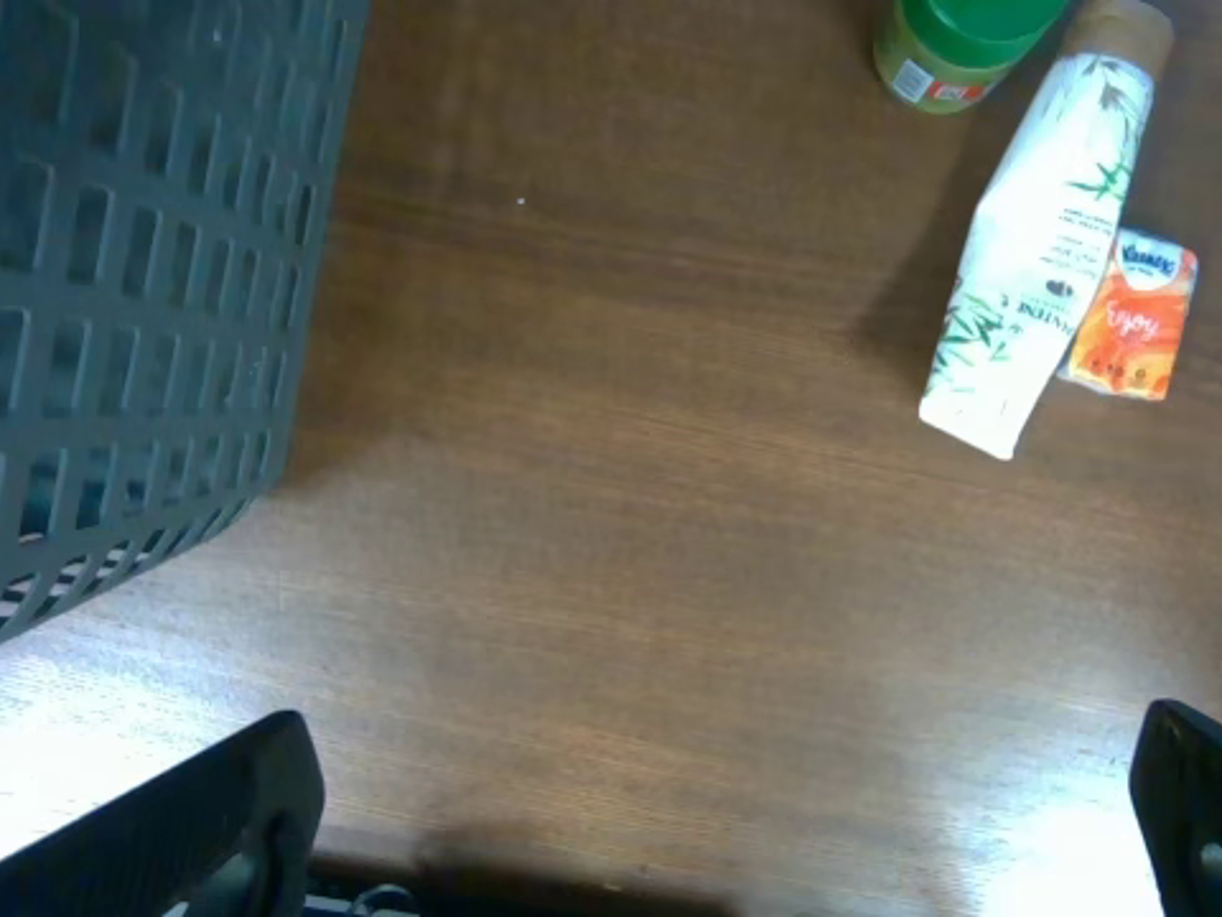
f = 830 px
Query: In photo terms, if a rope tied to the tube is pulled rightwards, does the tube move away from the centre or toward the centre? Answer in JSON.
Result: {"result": "away from the centre"}
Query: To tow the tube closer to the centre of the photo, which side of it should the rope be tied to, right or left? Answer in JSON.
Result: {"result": "left"}
